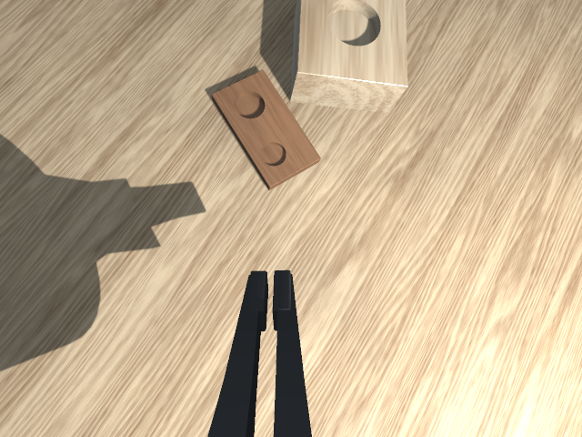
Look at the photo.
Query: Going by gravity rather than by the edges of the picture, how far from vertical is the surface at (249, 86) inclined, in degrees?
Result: 90
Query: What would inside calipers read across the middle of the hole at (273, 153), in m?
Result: 0.018
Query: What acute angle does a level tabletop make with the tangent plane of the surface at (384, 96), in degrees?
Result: 90
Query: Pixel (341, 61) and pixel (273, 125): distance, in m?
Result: 0.063
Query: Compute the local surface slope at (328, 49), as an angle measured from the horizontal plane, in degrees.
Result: 0
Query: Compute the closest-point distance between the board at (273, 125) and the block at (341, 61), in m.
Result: 0.007
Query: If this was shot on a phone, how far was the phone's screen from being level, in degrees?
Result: 14
